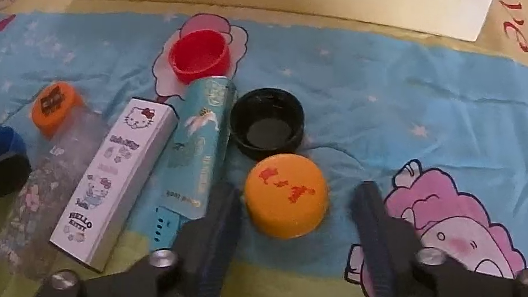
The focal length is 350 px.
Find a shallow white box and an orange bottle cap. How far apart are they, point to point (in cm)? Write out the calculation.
Shallow white box: at (92, 220), depth: about 10.8 cm
Orange bottle cap: at (285, 190), depth: about 11.7 cm
Offset across the image: about 7.4 cm
Depth offset = 11.7 - 10.8 = 0.9 cm
Straight-line distance = sqrt(offset across the image^2 + depth offset^2) = sqrt(7.4^2 + 0.9^2) = 7.5 cm
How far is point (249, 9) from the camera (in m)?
0.201
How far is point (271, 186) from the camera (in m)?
0.118
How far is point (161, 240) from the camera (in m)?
0.106
